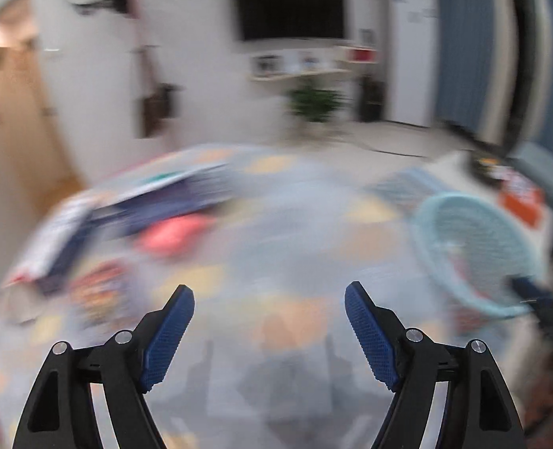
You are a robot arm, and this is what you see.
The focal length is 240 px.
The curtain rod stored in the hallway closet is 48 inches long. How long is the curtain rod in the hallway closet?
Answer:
The curtain rod is 48 inches long.
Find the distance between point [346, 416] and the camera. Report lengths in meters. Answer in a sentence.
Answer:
It's about 0.11m away.
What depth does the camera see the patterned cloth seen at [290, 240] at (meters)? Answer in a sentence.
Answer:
The depth is 0.22m.
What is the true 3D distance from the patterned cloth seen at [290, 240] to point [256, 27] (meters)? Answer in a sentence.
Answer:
The distance is about 1.80m.
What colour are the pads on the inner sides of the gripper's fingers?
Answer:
Dark blue
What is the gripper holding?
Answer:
Nothing
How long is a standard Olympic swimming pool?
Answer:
A standard Olympic swimming pool is 50 metres long.
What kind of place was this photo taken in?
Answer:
A room indoors
